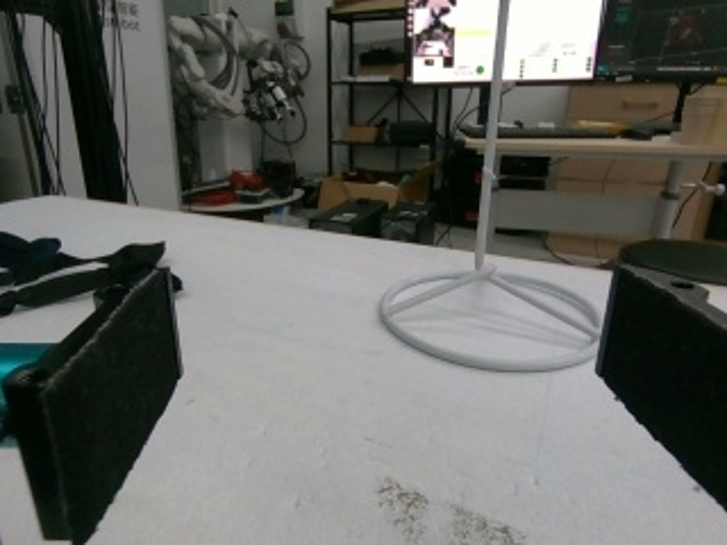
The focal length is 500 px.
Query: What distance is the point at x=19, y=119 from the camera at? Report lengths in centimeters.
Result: approx. 188.2 centimeters
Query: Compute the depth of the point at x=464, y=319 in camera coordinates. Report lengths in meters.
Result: approx. 0.314 meters
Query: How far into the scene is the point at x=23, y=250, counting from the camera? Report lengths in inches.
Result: approx. 14.6 inches
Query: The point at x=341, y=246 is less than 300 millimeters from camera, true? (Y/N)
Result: N
